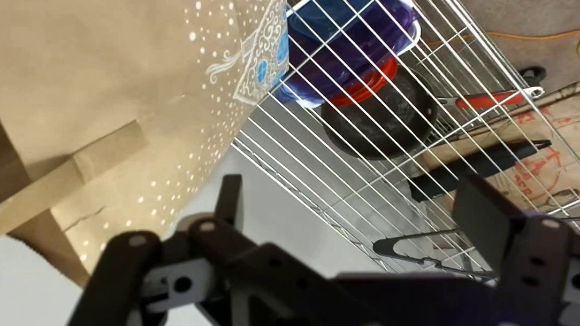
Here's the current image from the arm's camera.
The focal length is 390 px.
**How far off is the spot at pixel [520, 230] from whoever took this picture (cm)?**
12.5 centimeters.

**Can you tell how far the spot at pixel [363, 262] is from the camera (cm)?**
96.0 centimeters.

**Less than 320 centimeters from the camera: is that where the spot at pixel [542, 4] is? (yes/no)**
Yes.

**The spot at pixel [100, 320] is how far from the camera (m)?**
0.080 meters.

